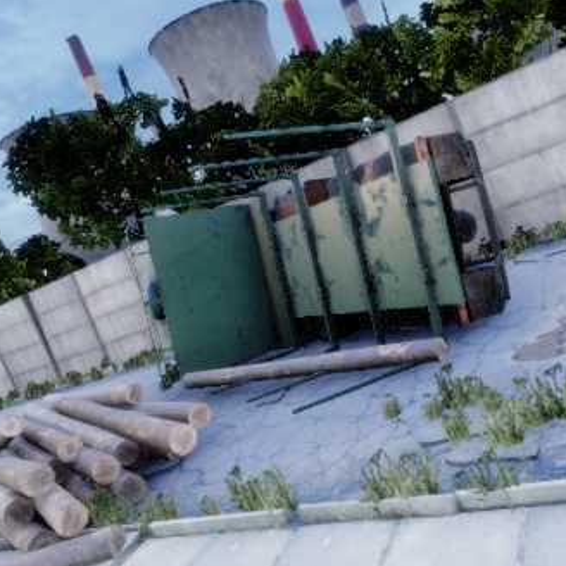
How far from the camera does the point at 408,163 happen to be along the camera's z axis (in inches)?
316

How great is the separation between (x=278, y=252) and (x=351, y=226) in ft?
9.59

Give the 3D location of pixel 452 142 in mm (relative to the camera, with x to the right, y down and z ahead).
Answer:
(2545, -2099, 7928)

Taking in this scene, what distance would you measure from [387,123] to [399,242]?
5.71 feet

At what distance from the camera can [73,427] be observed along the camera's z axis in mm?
9379

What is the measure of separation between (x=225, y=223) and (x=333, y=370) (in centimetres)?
497

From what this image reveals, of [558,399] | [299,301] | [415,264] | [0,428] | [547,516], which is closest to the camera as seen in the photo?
[547,516]

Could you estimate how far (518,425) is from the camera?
4635mm

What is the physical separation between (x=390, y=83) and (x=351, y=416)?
1095 centimetres

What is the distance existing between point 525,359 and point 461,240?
2482 millimetres

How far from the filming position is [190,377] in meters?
10.7

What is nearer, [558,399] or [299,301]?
[558,399]

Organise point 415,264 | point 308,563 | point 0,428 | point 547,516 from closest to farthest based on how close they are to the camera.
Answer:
point 547,516, point 308,563, point 415,264, point 0,428

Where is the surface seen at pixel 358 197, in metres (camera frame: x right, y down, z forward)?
(1.23, -1.38, 8.74)

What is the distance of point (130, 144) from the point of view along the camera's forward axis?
25067 millimetres

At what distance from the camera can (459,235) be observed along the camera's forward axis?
8.16 metres

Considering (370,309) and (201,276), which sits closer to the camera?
(370,309)

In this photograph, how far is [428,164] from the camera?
7229 millimetres

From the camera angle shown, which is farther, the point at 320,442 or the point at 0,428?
the point at 0,428

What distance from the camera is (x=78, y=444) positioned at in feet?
25.9

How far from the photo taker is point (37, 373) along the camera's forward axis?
2305 centimetres

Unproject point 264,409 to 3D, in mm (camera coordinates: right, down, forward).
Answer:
(-238, 1929, 8617)

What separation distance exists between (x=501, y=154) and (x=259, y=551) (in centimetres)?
1044
